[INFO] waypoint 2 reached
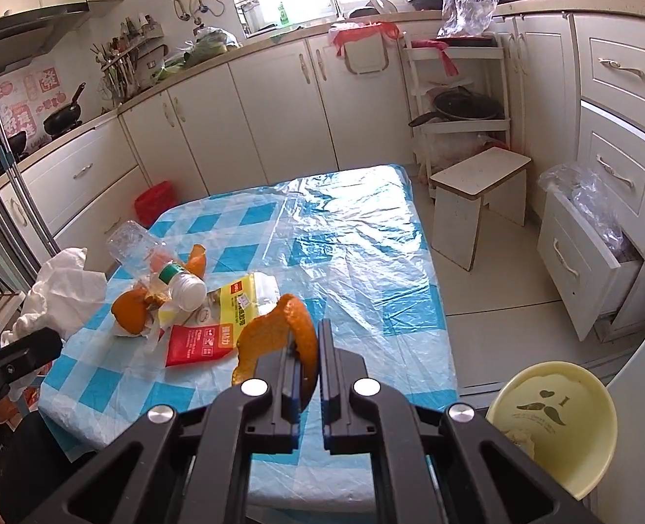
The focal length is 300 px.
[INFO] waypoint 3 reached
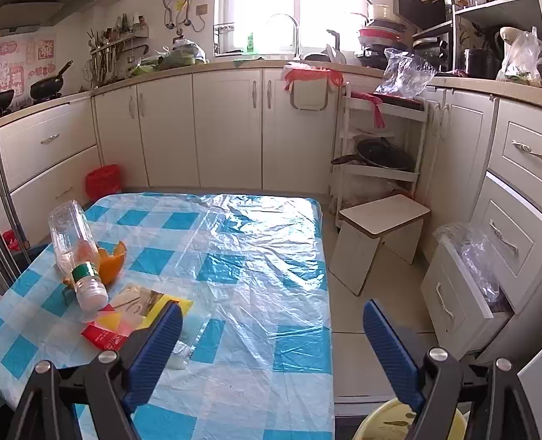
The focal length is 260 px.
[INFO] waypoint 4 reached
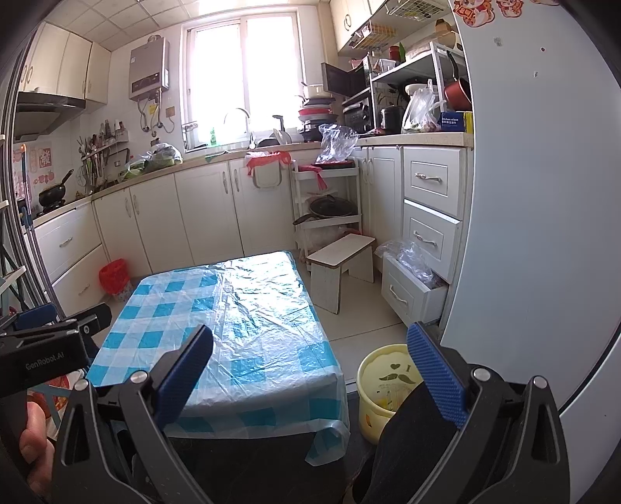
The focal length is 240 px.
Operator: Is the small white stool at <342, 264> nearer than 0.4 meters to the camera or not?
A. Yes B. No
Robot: B
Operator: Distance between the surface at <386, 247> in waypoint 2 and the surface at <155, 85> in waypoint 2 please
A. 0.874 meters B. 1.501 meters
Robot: B
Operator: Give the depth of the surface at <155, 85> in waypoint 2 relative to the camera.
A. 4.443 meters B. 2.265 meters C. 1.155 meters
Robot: C
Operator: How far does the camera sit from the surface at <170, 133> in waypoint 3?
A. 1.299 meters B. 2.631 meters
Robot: A
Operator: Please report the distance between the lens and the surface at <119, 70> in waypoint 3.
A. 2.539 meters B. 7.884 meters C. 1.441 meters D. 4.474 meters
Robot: C
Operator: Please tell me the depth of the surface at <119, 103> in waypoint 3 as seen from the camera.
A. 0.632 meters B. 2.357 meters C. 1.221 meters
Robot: C
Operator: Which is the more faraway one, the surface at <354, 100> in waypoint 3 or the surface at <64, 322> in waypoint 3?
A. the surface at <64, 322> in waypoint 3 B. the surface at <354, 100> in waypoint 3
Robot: B
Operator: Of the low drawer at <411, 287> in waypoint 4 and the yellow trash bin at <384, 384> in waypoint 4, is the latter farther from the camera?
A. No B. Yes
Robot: A
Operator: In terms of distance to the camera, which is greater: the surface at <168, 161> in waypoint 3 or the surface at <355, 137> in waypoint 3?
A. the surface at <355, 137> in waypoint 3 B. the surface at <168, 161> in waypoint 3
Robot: B
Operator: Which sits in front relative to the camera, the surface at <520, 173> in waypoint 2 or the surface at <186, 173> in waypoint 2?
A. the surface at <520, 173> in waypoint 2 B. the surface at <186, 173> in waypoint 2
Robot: A
